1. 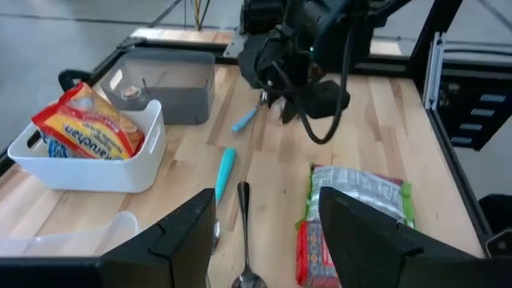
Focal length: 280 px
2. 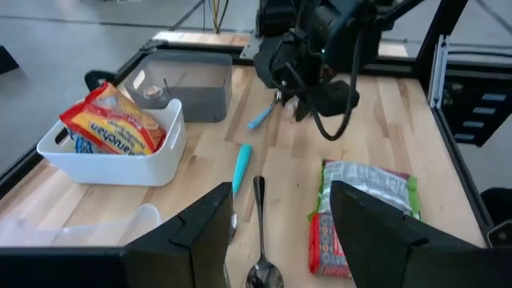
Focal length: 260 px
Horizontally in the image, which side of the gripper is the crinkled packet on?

Left

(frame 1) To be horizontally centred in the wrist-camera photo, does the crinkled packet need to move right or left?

Right

